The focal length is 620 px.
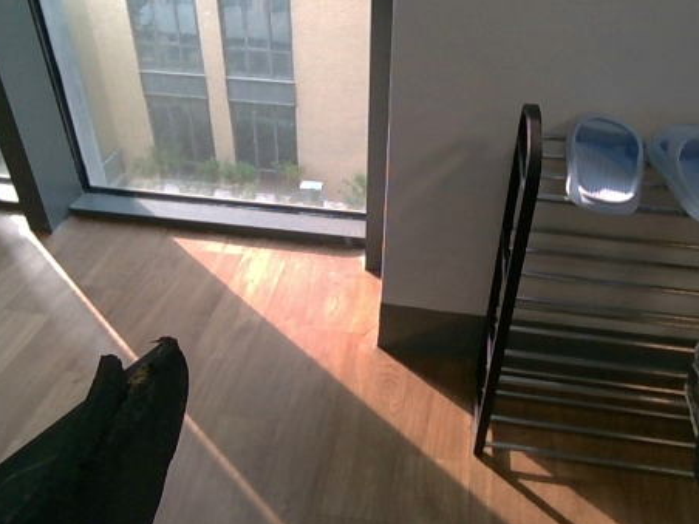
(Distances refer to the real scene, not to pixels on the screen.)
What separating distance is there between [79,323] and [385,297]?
25.58 inches

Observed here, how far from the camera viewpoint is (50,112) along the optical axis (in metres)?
1.511

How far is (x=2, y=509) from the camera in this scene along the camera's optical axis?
0.066 m

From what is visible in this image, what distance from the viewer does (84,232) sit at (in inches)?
61.62

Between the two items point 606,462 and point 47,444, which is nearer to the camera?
point 47,444

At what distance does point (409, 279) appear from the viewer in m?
1.025

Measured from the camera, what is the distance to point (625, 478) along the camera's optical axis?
92.3 cm

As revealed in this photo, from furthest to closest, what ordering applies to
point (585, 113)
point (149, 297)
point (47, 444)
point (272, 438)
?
point (149, 297) > point (272, 438) > point (585, 113) > point (47, 444)

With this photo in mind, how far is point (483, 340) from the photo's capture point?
1.085 metres

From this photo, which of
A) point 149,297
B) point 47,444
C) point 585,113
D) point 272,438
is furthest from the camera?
point 149,297

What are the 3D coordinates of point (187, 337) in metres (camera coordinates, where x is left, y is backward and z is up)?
(0.315, -1.229, -0.147)

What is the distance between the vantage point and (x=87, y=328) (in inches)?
49.98

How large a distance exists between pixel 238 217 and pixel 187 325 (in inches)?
15.07

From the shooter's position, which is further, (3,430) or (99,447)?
(3,430)

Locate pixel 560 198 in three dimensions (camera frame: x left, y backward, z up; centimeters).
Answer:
(-29.6, -84.8, 8.9)

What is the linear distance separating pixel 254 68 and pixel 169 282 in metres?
0.507

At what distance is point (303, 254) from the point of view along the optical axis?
1.445 m

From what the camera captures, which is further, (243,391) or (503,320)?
(243,391)

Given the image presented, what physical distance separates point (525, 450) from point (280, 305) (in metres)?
0.572

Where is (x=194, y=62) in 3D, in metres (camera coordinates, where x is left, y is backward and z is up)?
(0.350, -1.387, 0.451)

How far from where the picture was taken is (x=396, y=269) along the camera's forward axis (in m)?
1.021

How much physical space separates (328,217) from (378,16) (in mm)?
620

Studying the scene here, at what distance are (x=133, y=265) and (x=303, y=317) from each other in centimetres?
45.6
